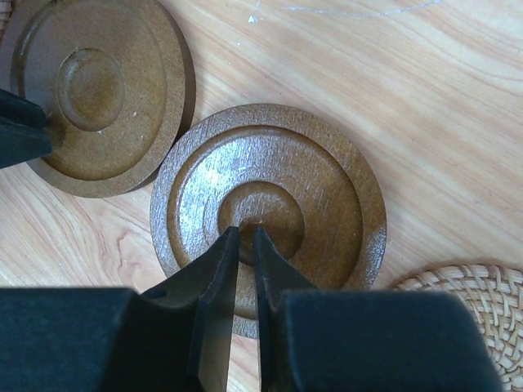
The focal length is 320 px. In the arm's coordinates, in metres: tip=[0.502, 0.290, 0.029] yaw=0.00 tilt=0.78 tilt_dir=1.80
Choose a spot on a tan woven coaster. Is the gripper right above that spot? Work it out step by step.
Tan woven coaster: pixel (489, 289)
Going straight down, the gripper lands at: (245, 235)
Gap right in the image ≈ 0.104 m
Gap up in the image ≈ -0.018 m
Image right, in the arm's axes = (cos(yaw), sin(yaw)) = (cos(0.00), sin(0.00)) = (1.000, 0.000)
Image up, in the arm's axes = (-sin(yaw), cos(yaw)) = (0.000, 1.000)
Move = gap right × image right + gap up × image up = 0.104 × (1.000, 0.000) + (-0.018) × (0.000, 1.000) = (0.104, -0.018) m
Target = tip + move = (0.502, 0.290) + (0.104, -0.018) = (0.606, 0.272) m
Distance to move = √(0.104² + (-0.018)²) = 0.106 m
Lined up (within 0.02 m)? 0.106 ≥ 0.02, so no
